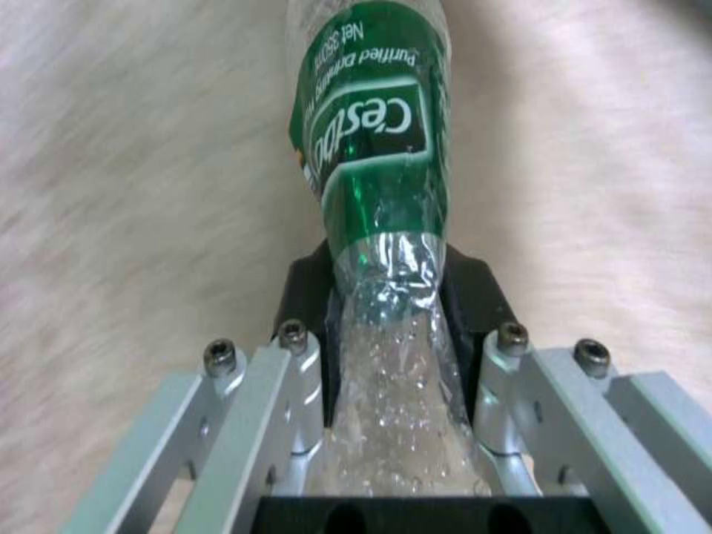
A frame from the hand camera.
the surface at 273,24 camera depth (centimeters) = 22
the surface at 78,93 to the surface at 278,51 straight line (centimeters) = 10
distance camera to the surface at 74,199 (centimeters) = 14
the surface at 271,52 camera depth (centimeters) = 21
